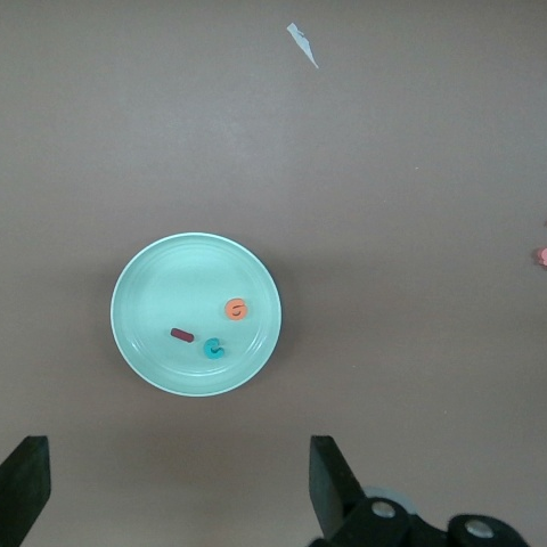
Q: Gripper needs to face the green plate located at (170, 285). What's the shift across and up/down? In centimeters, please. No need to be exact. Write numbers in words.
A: Four centimetres left / two centimetres up.
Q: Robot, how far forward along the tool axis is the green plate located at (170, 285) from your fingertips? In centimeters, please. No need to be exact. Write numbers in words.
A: Thirty-seven centimetres.
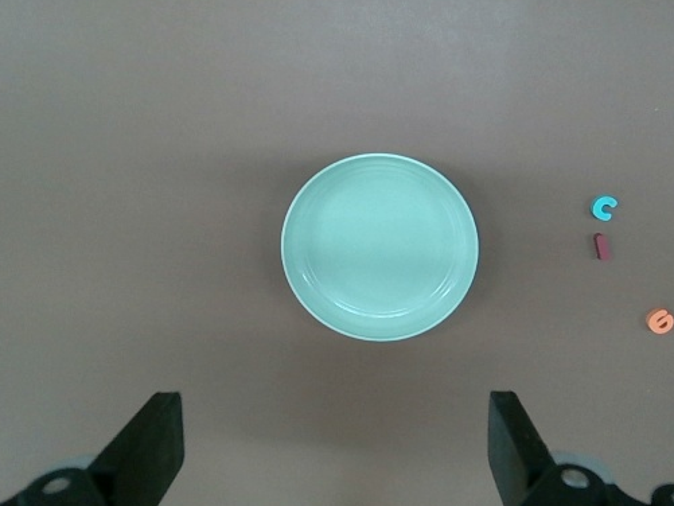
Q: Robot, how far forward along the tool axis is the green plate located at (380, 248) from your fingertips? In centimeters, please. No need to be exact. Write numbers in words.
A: Thirty-eight centimetres.
